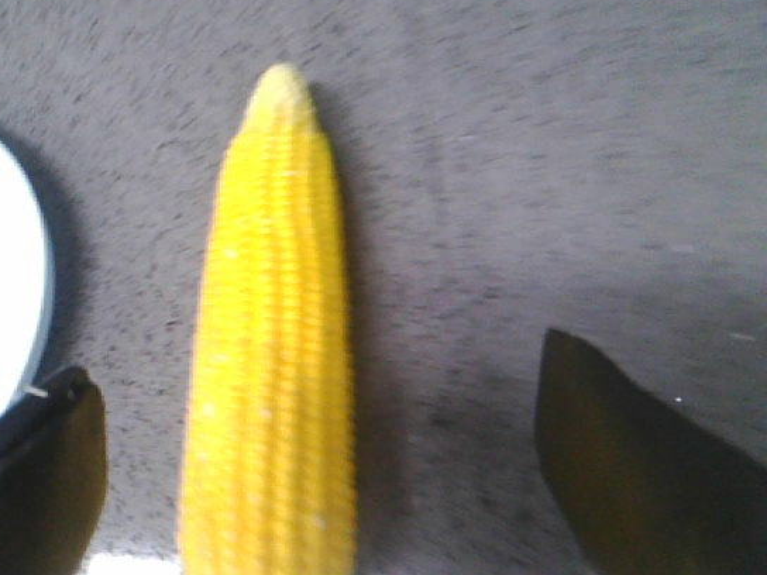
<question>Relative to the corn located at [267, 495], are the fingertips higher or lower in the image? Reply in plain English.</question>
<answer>The fingertips are higher in the image.</answer>
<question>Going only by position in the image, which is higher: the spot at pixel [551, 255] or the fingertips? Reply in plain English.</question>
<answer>The spot at pixel [551, 255] is higher in the image.</answer>
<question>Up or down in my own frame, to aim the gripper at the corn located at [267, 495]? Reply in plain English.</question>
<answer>You'd move down.</answer>
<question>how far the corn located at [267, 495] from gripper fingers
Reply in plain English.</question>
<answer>approx 0.086 m</answer>
